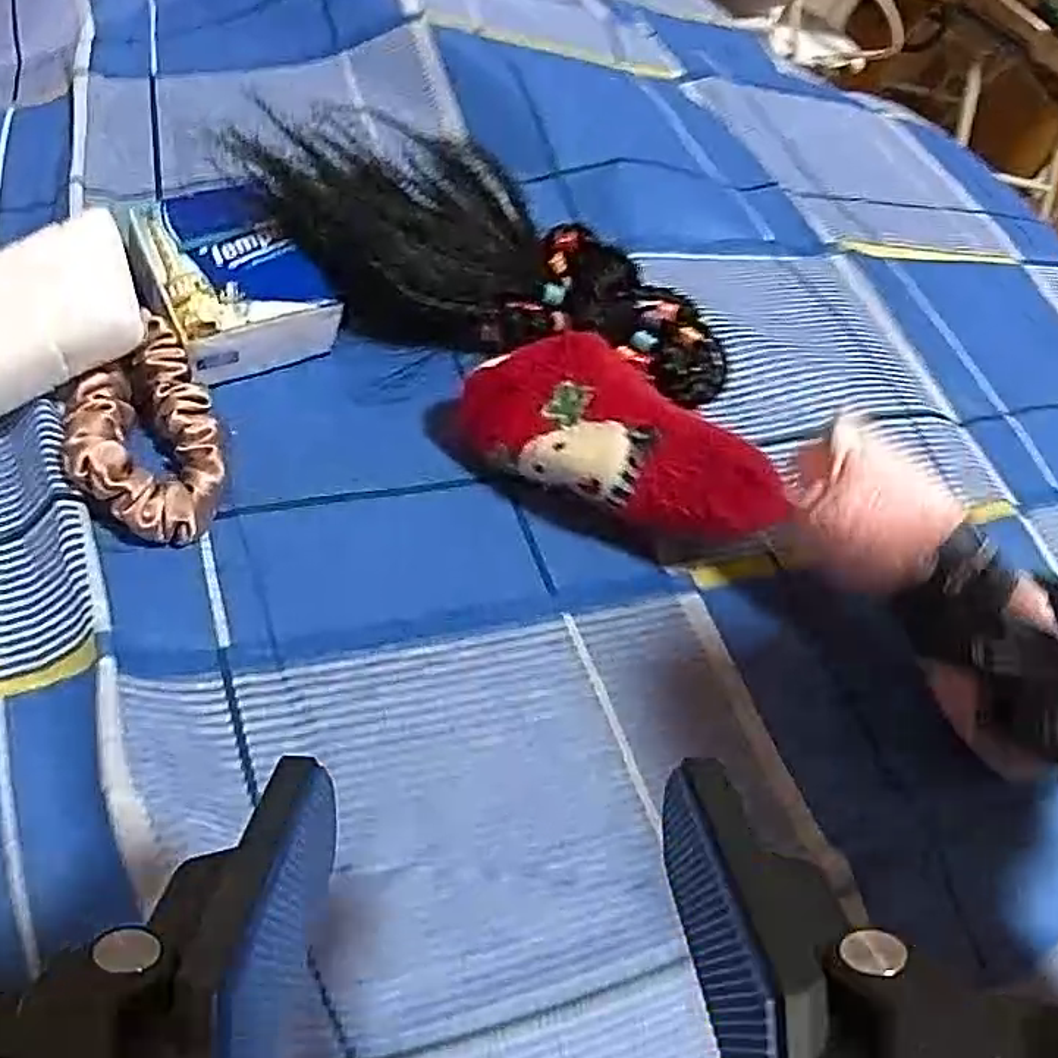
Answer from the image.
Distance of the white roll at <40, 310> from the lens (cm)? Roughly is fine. ~23 centimeters
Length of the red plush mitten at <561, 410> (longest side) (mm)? ~101 millimeters
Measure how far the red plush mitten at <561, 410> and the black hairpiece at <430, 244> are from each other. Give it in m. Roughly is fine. ~0.07 meters
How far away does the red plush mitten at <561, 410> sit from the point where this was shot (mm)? ~265 millimeters
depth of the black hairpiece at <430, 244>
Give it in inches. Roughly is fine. ~11 inches
